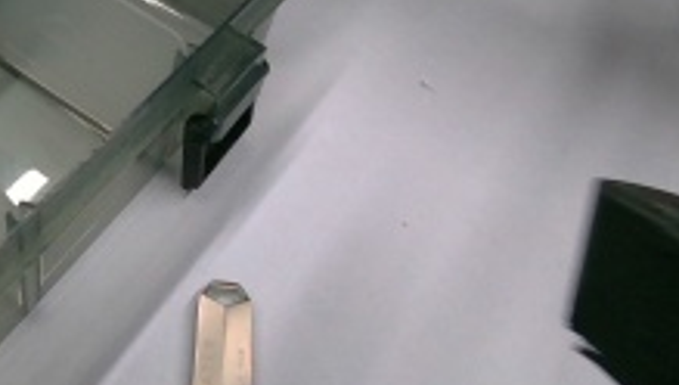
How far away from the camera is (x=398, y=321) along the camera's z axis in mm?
167

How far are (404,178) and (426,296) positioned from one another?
3.6 cm

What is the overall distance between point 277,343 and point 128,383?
3.5 centimetres

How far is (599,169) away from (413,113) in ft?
0.200

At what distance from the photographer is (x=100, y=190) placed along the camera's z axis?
0.129 meters

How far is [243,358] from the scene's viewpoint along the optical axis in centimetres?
14.3

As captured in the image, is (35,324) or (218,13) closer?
(35,324)

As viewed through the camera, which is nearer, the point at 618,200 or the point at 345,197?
the point at 618,200

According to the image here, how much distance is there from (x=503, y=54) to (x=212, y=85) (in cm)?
12.8

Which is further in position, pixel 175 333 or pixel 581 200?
pixel 581 200

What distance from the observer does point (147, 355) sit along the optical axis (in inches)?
5.51

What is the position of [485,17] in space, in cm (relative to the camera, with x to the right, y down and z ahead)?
(4.9, -6.1, 24.6)

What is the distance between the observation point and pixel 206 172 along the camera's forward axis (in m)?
0.163

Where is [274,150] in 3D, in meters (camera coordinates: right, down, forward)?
(-0.018, -0.011, 0.182)

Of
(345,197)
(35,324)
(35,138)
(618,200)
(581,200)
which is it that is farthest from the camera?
(581,200)

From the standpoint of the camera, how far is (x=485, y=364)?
0.169 meters

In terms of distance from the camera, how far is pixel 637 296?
0.083 meters

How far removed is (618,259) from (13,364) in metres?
0.111

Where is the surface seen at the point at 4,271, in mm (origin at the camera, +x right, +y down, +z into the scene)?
(-55, 13, 104)

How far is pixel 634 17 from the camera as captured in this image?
276 millimetres

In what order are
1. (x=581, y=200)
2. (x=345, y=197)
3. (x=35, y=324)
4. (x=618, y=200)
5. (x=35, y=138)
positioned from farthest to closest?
1. (x=581, y=200)
2. (x=345, y=197)
3. (x=35, y=138)
4. (x=35, y=324)
5. (x=618, y=200)

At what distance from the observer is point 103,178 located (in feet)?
0.418

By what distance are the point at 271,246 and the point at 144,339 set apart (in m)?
0.040
